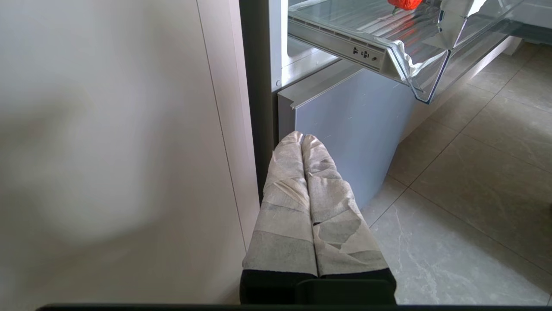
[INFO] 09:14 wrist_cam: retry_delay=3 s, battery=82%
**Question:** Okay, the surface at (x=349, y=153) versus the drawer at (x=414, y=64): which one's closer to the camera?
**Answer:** The drawer at (x=414, y=64).

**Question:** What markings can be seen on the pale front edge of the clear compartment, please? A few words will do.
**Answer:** Small dark icons

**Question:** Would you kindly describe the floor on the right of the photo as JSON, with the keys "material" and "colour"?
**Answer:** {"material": "tile", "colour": "grey"}

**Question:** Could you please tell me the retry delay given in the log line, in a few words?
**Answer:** 3 s

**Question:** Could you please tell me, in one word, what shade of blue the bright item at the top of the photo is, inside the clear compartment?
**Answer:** Red

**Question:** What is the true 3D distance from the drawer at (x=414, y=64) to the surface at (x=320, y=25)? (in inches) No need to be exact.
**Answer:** Roughly 6 inches.

